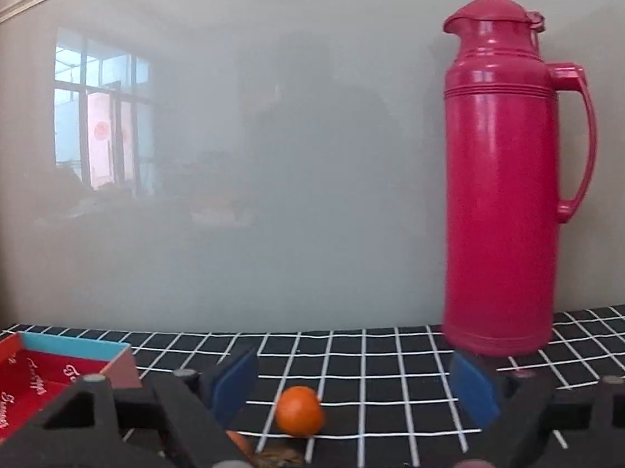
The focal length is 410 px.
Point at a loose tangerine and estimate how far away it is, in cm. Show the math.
Position in the image: (299, 410)
Edges: (274, 411), (324, 411)
Apparent span = 324 - 274 = 50 px
Actual span ≈ 3.9 cm
Depth = focal length × actual span / apparent span = 410 × 3.9 / 50 = 32.0 cm
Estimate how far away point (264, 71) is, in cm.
47.9
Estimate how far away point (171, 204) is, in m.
0.52
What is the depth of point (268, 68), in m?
0.48
